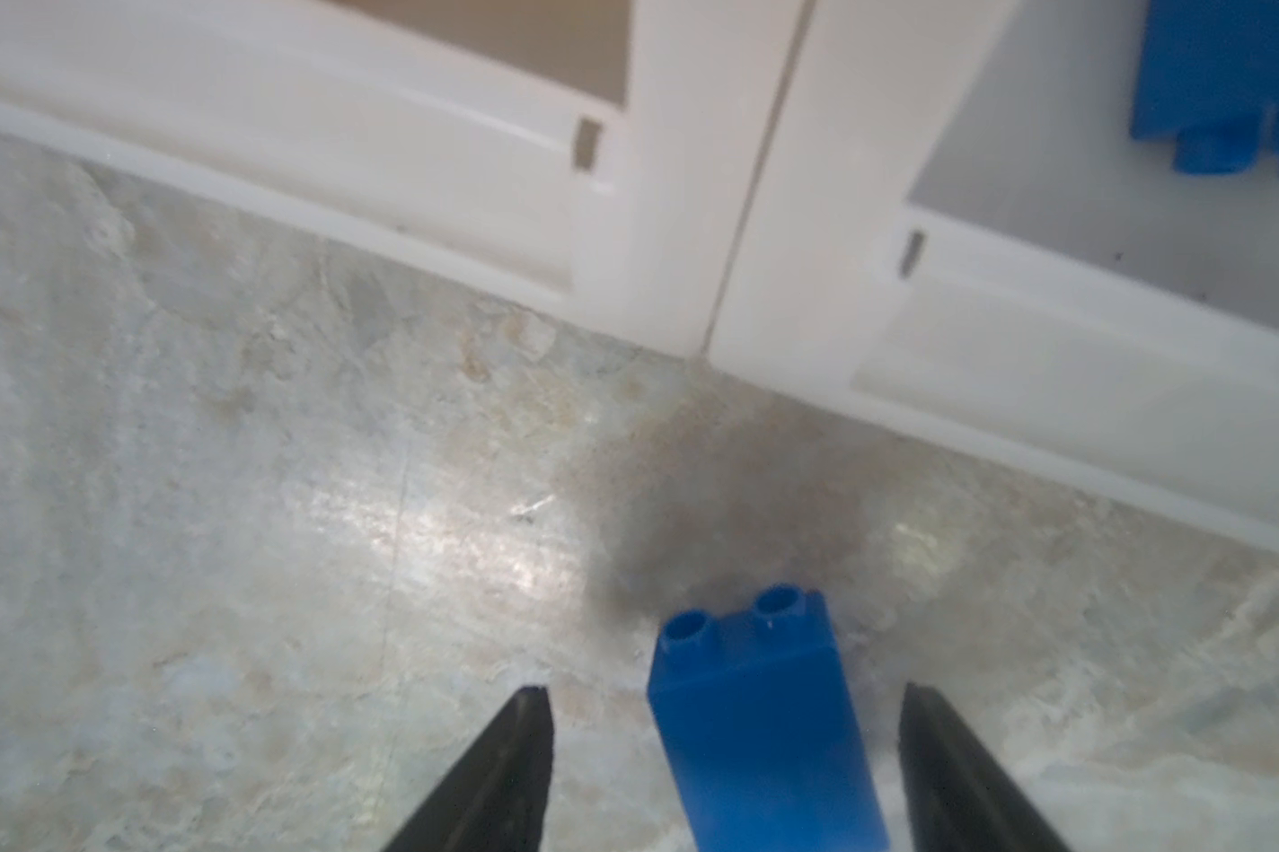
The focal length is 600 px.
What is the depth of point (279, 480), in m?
0.108
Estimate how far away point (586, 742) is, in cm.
11.6
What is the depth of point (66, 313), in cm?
10.4
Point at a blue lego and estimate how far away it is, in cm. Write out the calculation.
Position in the image: (749, 693)
Edges: (669, 762), (854, 712)
Size in pixels = √((854 - 669)² + (762 - 712)²) = 192 px
Actual size ≈ 3.1 cm
Distance from the camera = focal length × actual size / size in pixels = 600 × 3.1 / 192 = 9.7 cm
